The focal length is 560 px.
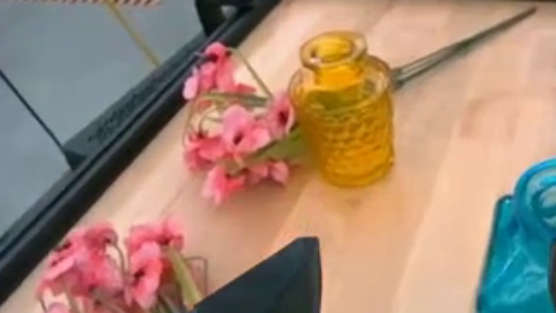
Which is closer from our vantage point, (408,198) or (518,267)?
(518,267)

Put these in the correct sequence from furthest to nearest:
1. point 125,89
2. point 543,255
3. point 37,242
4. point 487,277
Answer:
point 125,89
point 37,242
point 487,277
point 543,255

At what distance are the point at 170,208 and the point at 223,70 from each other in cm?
11.7

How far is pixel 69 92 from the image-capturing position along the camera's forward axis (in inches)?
98.64

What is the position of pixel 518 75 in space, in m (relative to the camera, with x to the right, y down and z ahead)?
(0.213, -0.073, 0.467)

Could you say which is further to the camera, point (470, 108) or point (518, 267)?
point (470, 108)

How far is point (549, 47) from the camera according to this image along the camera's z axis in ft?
1.601

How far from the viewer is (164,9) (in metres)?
2.932

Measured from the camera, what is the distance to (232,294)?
81 mm

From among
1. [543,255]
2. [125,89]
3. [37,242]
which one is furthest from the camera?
[125,89]

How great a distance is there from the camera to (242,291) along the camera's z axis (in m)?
0.082

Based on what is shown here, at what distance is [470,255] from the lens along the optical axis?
0.342m

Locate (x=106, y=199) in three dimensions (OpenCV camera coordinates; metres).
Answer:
(-0.131, 0.034, 0.472)

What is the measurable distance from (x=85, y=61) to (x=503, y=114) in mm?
2493

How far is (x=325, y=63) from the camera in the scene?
37.1cm

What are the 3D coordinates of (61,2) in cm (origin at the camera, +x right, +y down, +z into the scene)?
(-112.1, -81.5, 326.3)

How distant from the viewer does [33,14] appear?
321.0cm

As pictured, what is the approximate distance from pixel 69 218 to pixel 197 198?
95mm

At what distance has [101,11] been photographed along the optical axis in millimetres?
3082

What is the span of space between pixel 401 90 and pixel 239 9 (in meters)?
0.237

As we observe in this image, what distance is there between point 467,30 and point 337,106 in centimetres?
24.4

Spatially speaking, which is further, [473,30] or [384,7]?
[384,7]

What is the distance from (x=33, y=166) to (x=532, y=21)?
1970 millimetres
